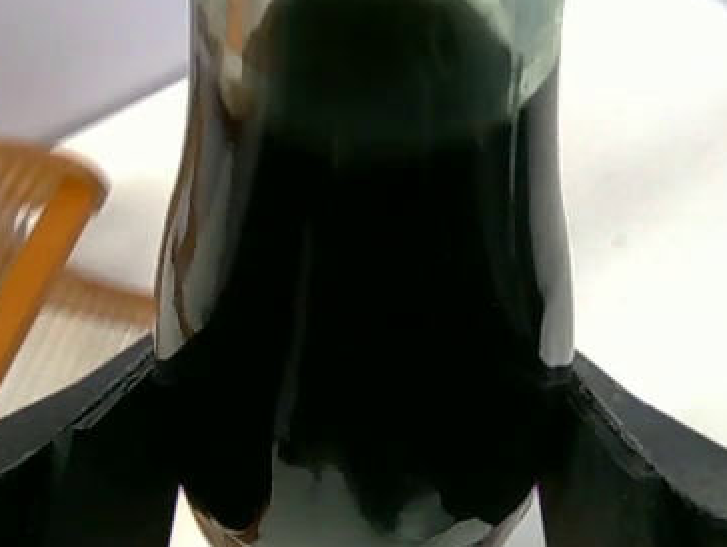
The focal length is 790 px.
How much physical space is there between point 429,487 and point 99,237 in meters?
0.51

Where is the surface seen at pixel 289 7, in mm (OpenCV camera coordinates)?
(-6, -23, 68)

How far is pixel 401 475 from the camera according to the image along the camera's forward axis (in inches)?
3.64

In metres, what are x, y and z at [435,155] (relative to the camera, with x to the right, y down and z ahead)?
(0.007, -0.011, 0.073)

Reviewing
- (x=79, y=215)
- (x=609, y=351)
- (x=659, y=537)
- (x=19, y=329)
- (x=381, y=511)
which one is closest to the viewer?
(x=659, y=537)

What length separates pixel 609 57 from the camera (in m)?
0.65

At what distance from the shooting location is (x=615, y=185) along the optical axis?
583mm

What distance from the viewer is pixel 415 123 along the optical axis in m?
0.07

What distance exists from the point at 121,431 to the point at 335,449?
33 mm

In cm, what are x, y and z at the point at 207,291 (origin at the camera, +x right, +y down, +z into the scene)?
(-1.8, 0.2, 9.1)

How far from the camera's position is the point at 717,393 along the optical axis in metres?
0.50

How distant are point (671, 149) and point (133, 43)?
1.389ft

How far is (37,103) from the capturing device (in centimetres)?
58.5

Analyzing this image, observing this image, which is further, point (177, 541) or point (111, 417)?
point (177, 541)

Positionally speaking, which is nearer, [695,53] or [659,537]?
[659,537]

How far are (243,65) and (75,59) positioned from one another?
558 millimetres

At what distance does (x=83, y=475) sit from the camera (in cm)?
9.4

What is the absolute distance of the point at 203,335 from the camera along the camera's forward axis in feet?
0.31

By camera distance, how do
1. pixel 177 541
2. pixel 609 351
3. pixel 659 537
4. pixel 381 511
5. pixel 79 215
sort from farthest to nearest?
pixel 609 351 → pixel 177 541 → pixel 79 215 → pixel 381 511 → pixel 659 537

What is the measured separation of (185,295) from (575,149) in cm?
54.7

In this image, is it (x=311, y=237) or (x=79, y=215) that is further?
(x=79, y=215)

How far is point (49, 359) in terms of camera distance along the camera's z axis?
51.9cm

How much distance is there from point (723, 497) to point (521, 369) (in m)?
0.03
